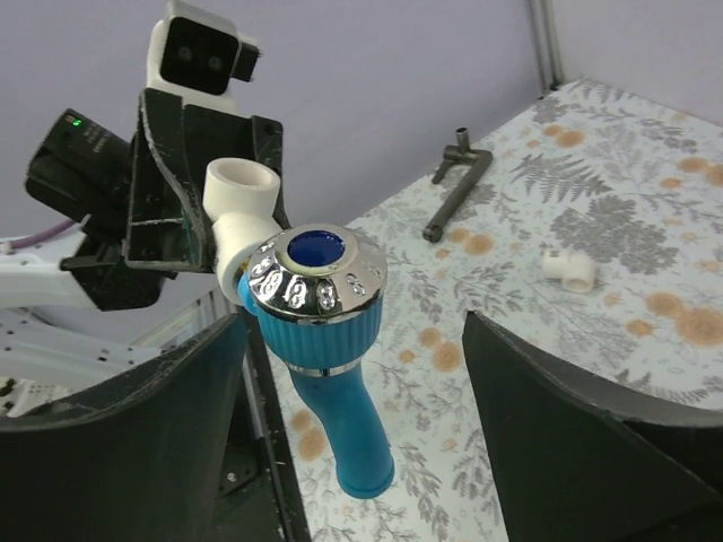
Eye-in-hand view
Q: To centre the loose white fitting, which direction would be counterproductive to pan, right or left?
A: left
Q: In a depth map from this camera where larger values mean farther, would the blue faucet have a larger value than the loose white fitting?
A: no
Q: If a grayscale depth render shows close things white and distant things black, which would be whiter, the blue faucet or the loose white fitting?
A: the blue faucet
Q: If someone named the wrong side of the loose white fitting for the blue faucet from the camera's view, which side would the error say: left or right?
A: right
